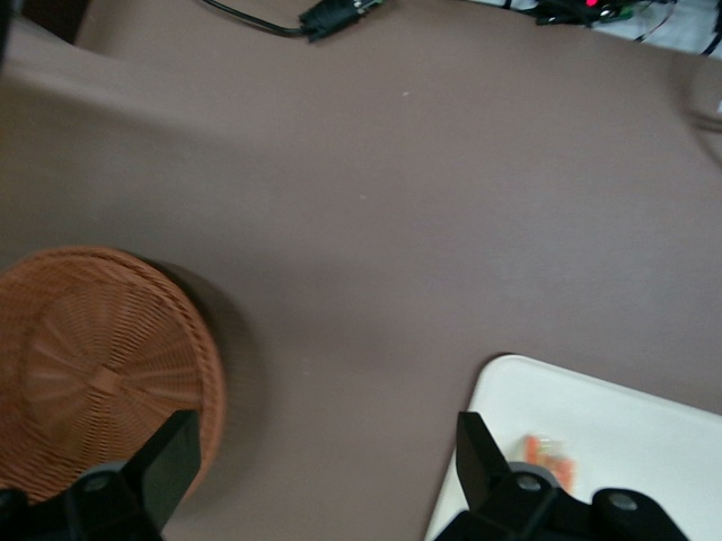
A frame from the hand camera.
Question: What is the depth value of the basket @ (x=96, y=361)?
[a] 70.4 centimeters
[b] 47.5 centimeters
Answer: b

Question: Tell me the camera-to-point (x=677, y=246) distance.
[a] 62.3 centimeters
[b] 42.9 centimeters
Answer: b

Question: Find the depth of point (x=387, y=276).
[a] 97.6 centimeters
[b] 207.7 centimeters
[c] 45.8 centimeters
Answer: c

